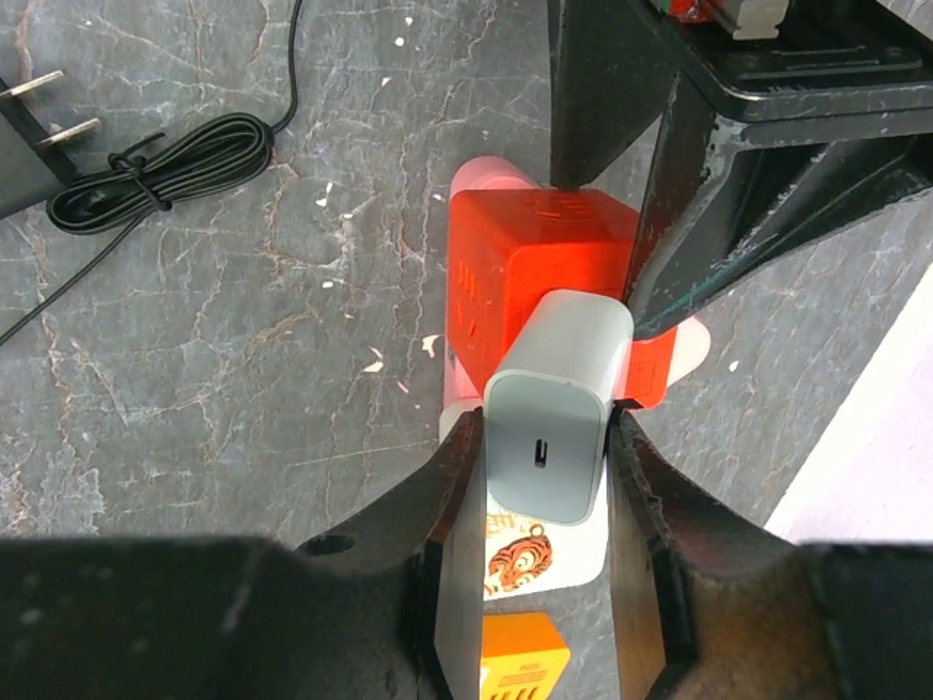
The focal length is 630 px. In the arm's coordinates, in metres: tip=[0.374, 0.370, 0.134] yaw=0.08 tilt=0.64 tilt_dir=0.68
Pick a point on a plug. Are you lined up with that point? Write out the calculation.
Plug: at (8, 168)
Going straight down, the gripper lands at: (478, 349)
Offset right in the picture ~ -0.095 m
Offset up in the picture ~ 0.050 m
Picture right, in the arm's axes = (cos(yaw), sin(yaw)) = (cos(0.08), sin(0.08)) = (0.997, 0.080)
Picture up, in the arm's axes = (-sin(yaw), cos(yaw)) = (-0.080, 0.997)
Move = offset right * picture right + offset up * picture up = -0.095 * (0.997, 0.080) + 0.050 * (-0.080, 0.997) = (-0.099, 0.042) m
New position = tip + move = (0.374, 0.370) + (-0.099, 0.042) = (0.275, 0.412) m
Length of the move = sqrt((-0.099)**2 + 0.042**2) = 0.108 m
Lined up (within 0.02 m)? 0.108 >= 0.02, so no
